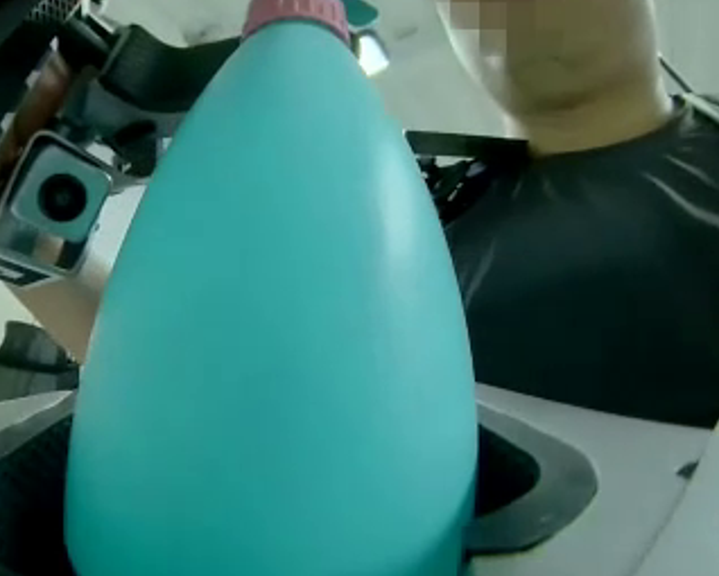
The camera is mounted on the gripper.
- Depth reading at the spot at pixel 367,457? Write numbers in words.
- Six centimetres
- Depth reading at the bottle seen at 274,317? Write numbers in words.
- Six centimetres
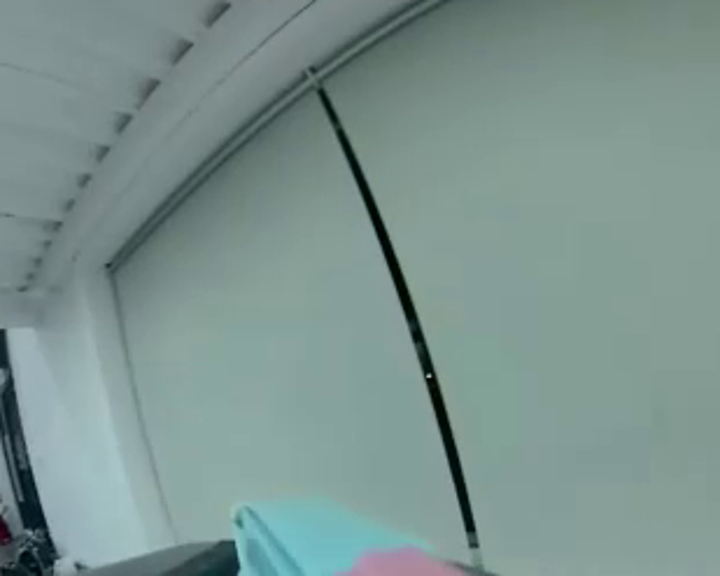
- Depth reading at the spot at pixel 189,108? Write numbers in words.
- One hundred thirty-nine centimetres
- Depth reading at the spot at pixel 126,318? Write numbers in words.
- One hundred ninety centimetres
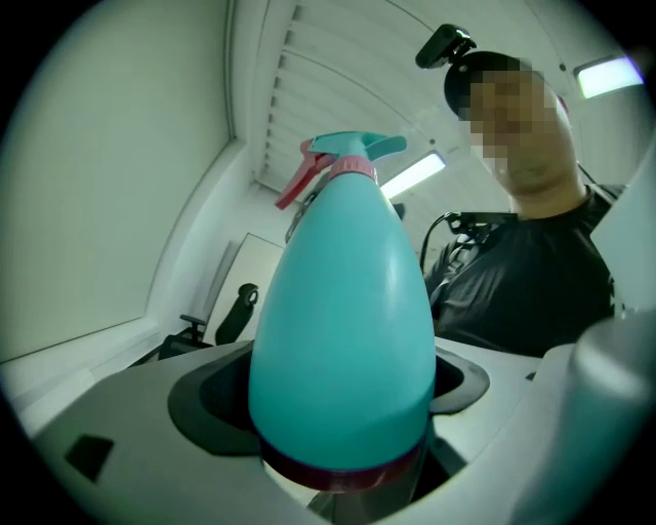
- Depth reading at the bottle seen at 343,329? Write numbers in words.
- Six centimetres
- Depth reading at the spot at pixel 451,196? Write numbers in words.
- One hundred sixty-five centimetres
